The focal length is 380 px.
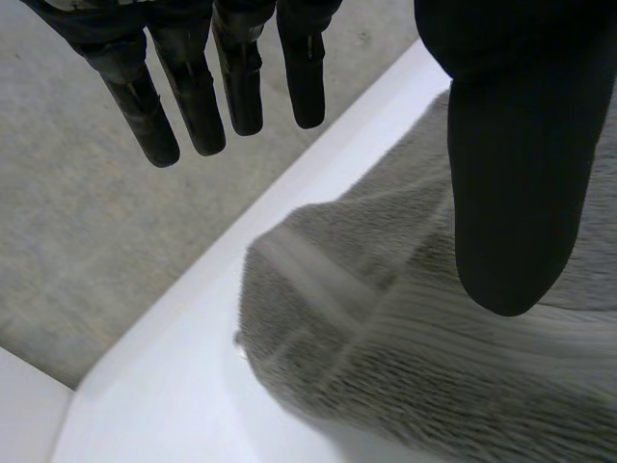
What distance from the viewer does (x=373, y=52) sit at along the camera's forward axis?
70.5cm

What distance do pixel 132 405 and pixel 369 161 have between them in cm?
37.0

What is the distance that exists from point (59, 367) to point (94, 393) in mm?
125

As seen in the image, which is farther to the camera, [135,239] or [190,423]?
[135,239]

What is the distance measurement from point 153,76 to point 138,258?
28.3cm

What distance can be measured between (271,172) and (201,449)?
1.575ft

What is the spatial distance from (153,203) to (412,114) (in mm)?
410

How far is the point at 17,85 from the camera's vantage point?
512 mm

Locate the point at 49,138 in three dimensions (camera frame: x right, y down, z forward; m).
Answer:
(-0.371, -0.138, 0.535)

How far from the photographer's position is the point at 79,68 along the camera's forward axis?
1.757 feet

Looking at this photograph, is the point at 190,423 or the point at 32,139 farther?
the point at 32,139

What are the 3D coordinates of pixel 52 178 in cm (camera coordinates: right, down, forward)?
(-37.3, -8.1, 54.4)

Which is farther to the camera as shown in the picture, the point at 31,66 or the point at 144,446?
the point at 31,66

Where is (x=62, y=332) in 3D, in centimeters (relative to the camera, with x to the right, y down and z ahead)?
(-38.2, 15.1, 58.0)

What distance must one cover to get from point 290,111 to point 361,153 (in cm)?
23.8

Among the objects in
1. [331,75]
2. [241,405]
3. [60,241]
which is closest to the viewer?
[241,405]

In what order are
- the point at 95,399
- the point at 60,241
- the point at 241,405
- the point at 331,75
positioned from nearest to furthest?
the point at 241,405
the point at 95,399
the point at 60,241
the point at 331,75

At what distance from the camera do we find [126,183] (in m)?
0.583

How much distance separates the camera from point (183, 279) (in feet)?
2.009

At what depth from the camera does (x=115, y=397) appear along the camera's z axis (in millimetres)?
443

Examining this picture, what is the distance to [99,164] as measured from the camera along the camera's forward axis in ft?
1.851

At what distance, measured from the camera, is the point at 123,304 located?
60.7 centimetres

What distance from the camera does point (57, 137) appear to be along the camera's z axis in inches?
21.19
